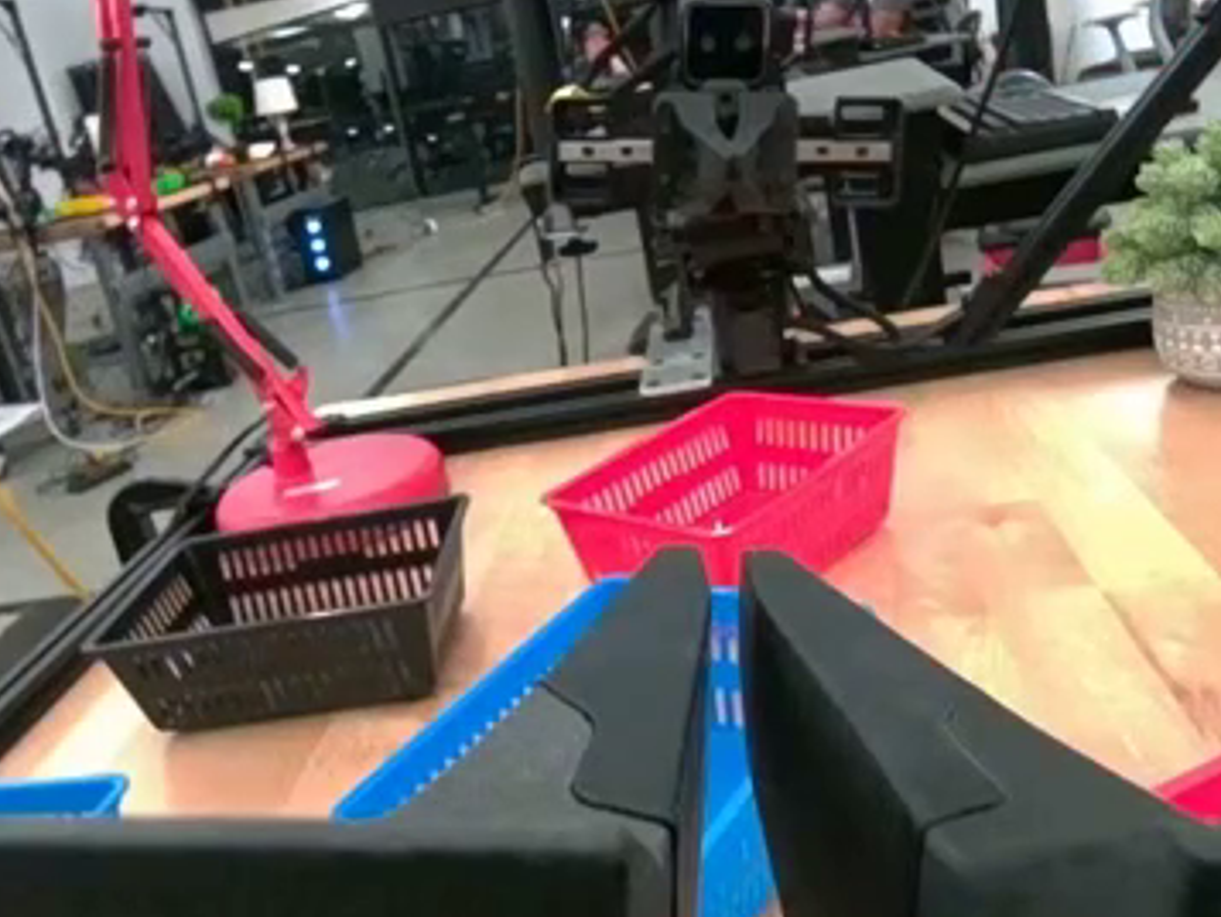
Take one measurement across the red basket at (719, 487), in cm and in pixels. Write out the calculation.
True span ≈ 16.1 cm
Opposite edges: (555, 489), (890, 489)
Span in pixels = 890 - 555 = 335 px
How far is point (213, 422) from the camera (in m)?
4.002
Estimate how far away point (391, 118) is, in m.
4.875
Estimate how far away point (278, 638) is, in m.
0.463
